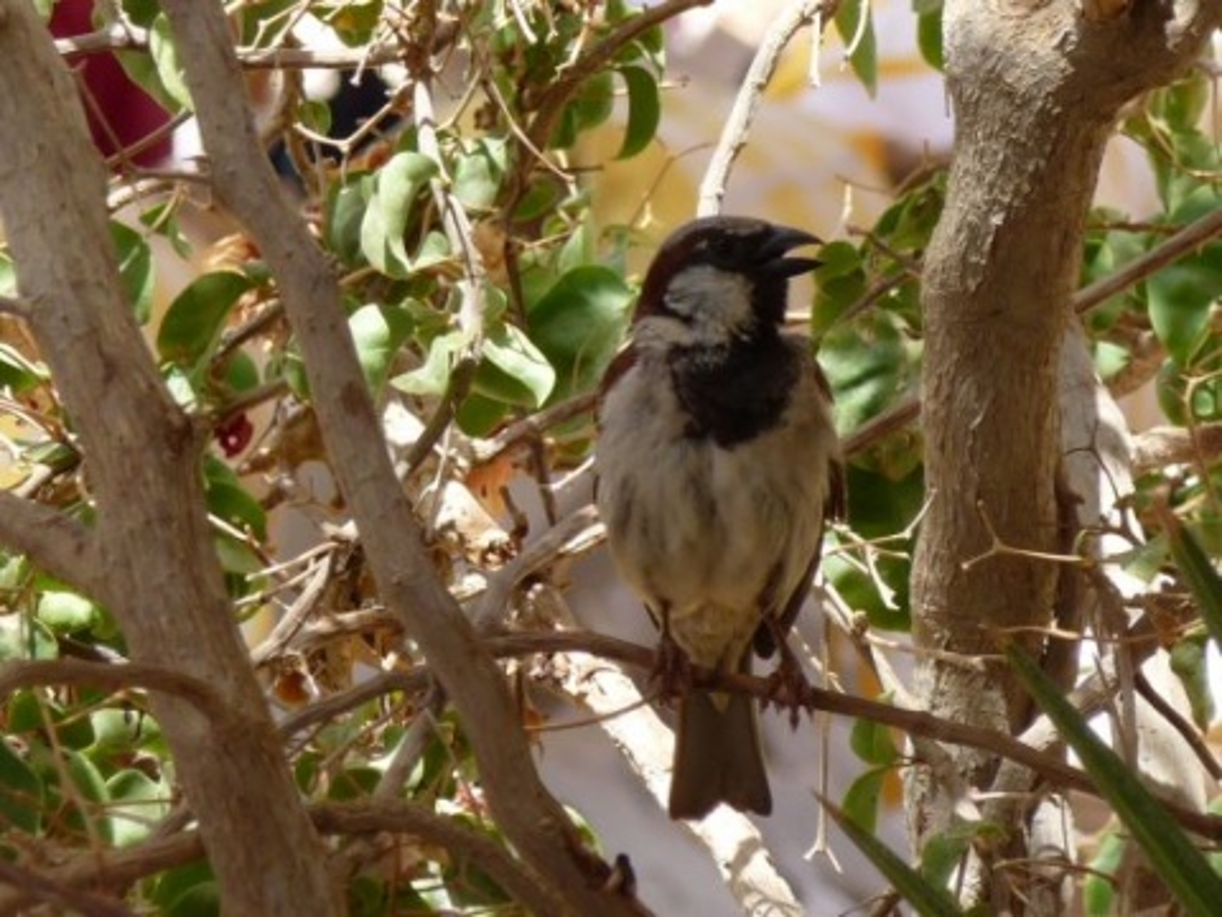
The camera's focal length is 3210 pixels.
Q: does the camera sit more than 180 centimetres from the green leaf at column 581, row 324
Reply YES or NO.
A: NO
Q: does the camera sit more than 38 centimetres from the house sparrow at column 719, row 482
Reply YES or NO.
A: YES
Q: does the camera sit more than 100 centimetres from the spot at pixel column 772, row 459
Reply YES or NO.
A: NO
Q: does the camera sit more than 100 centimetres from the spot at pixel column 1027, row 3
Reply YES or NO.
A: NO
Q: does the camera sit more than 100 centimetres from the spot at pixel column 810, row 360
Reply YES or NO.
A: NO
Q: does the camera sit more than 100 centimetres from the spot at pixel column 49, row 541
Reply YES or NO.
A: NO
